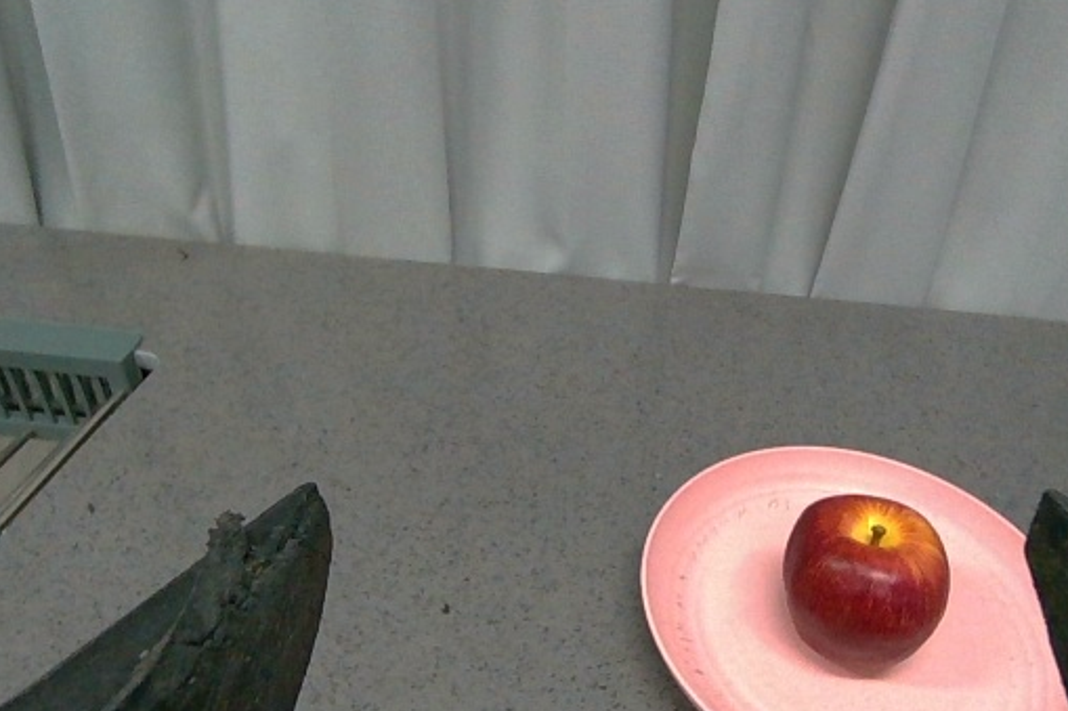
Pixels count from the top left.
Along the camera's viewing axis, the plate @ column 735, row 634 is 43.3 centimeters out.
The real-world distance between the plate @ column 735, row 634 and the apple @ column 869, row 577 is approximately 8.5 centimeters.
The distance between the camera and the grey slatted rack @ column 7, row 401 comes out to 66.0 centimeters.
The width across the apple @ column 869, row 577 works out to 7.5 centimeters.
